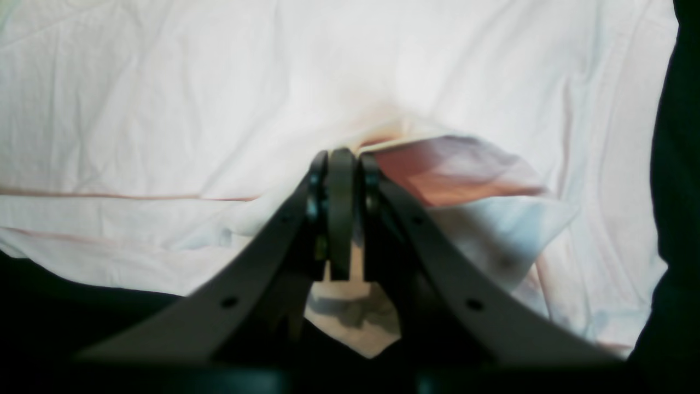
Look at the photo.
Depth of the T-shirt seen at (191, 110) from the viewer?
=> 237 mm.
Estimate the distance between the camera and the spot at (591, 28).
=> 155 mm.
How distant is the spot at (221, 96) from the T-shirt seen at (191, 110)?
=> 31 mm.
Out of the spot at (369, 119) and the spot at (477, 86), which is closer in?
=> The spot at (477, 86).
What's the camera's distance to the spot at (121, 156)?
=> 265 mm.
